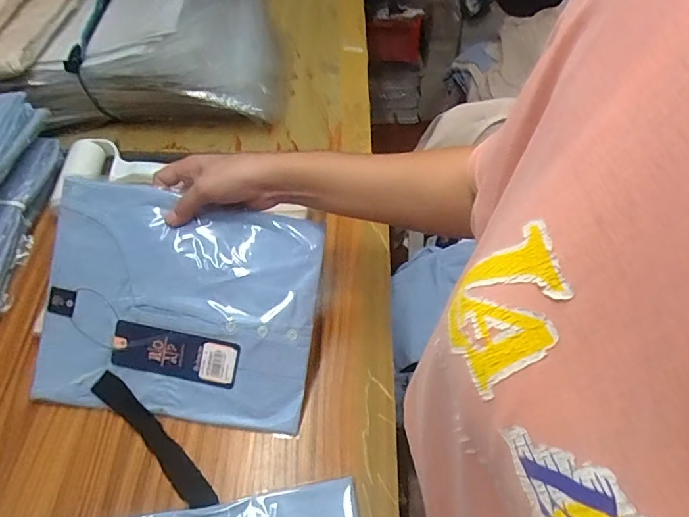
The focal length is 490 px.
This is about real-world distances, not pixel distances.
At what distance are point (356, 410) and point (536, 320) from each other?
1.039ft

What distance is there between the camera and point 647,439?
14.9 cm

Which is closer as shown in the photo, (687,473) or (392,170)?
(687,473)

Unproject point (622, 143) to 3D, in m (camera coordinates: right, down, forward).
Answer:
(0.101, -0.042, 0.176)

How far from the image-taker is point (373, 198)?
447 mm

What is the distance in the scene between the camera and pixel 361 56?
2.762 ft

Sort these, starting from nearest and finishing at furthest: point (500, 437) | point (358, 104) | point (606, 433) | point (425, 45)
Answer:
point (606, 433), point (500, 437), point (358, 104), point (425, 45)

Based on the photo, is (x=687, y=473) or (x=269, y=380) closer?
(x=687, y=473)

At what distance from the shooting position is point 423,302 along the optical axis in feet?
3.338

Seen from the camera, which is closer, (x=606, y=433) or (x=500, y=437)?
(x=606, y=433)

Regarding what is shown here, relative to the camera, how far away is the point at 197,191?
428 millimetres

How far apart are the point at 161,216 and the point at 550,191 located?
35.8cm

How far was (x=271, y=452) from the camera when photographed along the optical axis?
1.480ft

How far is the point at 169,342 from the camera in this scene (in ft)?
1.504

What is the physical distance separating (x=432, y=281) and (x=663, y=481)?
89.6cm

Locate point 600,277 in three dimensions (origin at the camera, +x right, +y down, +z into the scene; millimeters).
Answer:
(92, 7, 175)

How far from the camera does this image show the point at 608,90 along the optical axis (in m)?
0.186

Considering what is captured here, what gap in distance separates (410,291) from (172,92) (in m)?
0.619

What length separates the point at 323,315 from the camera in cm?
53.4

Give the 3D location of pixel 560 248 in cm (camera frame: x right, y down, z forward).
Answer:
(8.4, -0.4, 19.0)

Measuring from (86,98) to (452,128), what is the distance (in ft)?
2.088

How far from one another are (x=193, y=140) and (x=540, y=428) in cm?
61.2

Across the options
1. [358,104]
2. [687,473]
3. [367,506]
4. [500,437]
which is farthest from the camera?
[358,104]
